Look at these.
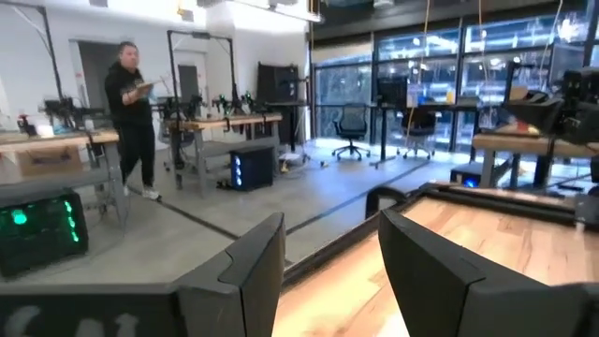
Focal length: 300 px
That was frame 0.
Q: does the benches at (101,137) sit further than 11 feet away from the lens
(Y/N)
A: N
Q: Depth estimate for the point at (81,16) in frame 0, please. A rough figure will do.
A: Roughly 15 feet
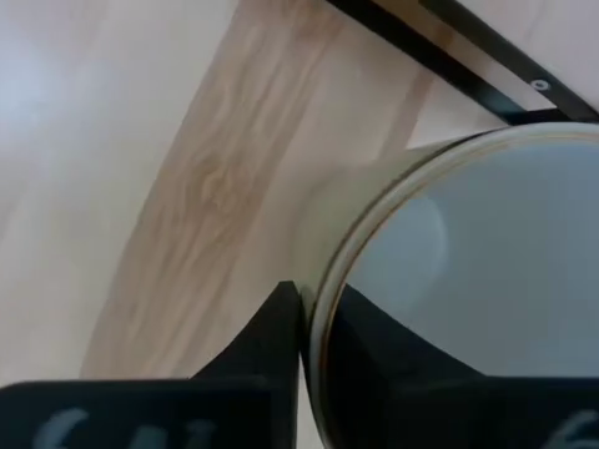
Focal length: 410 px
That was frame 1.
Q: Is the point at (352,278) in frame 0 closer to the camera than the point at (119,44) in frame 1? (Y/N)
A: N
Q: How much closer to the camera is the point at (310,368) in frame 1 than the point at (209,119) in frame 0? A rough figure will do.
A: 11 feet
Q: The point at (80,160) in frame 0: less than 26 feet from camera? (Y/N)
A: Y
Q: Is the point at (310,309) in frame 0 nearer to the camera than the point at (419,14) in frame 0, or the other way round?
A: The point at (310,309) in frame 0
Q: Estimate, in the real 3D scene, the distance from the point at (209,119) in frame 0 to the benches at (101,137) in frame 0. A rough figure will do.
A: Roughly 4 feet
